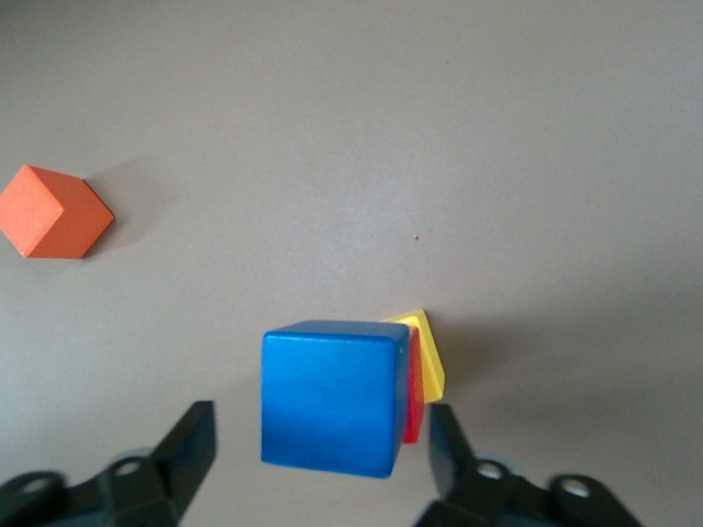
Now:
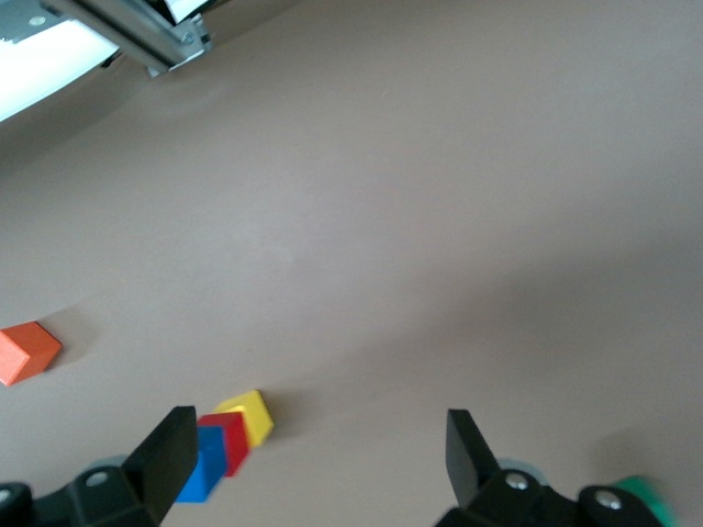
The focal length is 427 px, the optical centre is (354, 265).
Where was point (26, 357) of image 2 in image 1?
[59, 211]
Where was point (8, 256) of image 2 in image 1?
[62, 81]
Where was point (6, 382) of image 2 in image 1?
[22, 251]
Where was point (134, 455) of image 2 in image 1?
on the gripper
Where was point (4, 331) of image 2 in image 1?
[35, 170]
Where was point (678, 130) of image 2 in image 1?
out of view
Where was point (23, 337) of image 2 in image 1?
[61, 188]
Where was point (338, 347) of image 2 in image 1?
[589, 242]
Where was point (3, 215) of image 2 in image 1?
[66, 22]
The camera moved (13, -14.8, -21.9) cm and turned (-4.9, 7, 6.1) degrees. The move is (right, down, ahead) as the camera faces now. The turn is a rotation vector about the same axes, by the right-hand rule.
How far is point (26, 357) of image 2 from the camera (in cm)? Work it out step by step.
In image 1: (59, 211)
Lens distortion: small
Corrected for the turn = (59, 211) rotated by (4.9, -7, -6.1) degrees = (-37, 204)
Disparity in y = 204 − 357 = -153 px
Pixels from centre = 204 − 265 = -61 px
Depth = (focal length × move down − pixels from centre × move ahead) / disparity = (427 × (-14.8) − (-61) × (-21.9)) / (-153) = (-6319.6 − 1335.9) / (-153) = -7655.5 / (-153) = 50.0 cm
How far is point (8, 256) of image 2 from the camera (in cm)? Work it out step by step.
In image 1: (62, 81)
Lens distortion: small
Corrected for the turn = (62, 81) rotated by (4.9, -7, -6.1) degrees = (-61, 54)
Disparity in y = 54 − 256 = -202 px
Pixels from centre = 54 − 265 = -211 px
Depth = (focal length × move down − pixels from centre × move ahead) / disparity = (427 × (-14.8) − (-211) × (-21.9)) / (-202) = (-6319.6 − 4620.9) / (-202) = -10940.5 / (-202) = 54.2 cm
